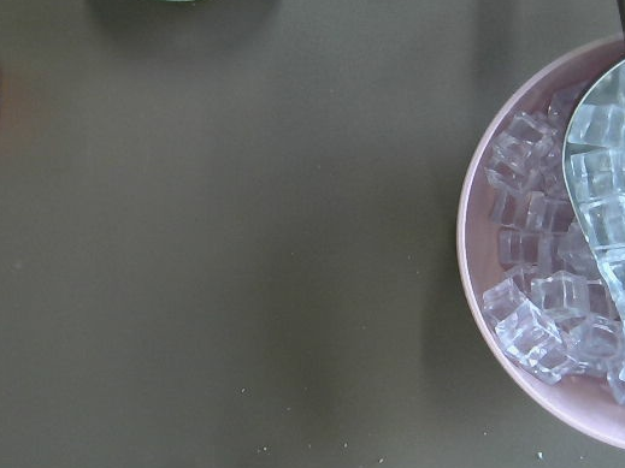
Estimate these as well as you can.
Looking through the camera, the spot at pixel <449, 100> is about 14.2 in away.
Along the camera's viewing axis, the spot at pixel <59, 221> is 14.7 in out.
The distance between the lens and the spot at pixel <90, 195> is 14.7 in.
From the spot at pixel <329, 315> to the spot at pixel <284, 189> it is 3.4 in.
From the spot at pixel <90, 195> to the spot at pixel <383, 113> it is 7.9 in.
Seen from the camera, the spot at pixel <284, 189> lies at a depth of 14.4 in.
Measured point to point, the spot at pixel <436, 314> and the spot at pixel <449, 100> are 5.5 in apart.
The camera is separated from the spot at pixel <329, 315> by 14.1 in.
